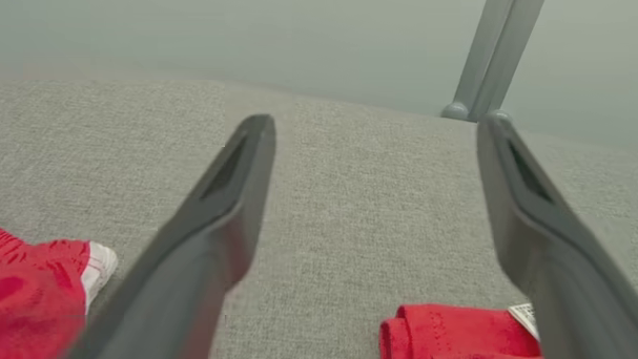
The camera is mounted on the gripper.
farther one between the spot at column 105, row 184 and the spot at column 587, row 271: The spot at column 105, row 184
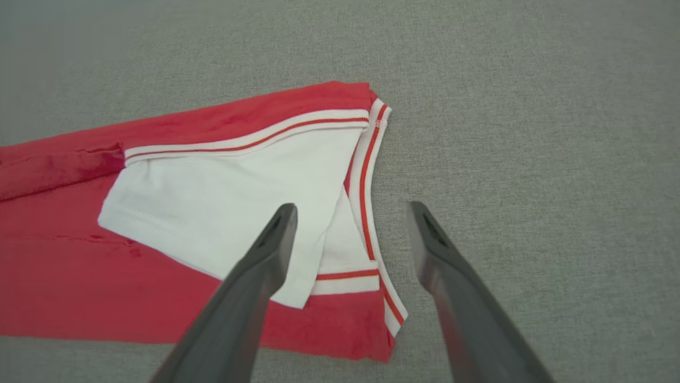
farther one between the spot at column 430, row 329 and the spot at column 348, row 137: The spot at column 348, row 137
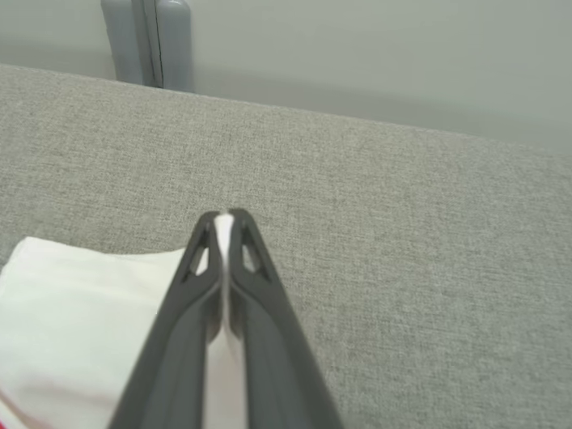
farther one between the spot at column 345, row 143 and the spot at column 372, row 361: The spot at column 345, row 143
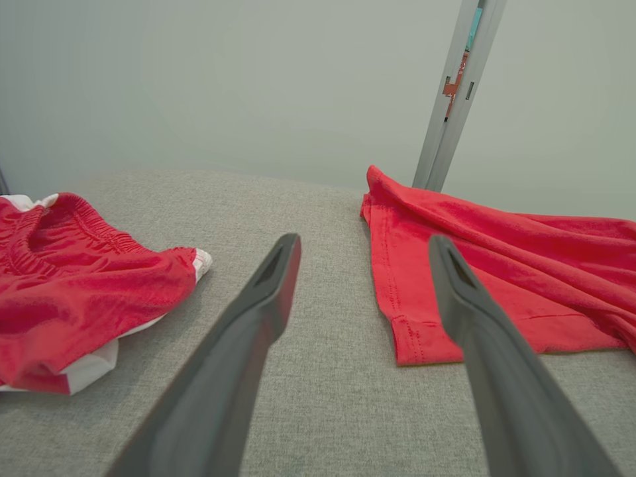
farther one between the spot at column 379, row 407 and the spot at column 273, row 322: The spot at column 379, row 407
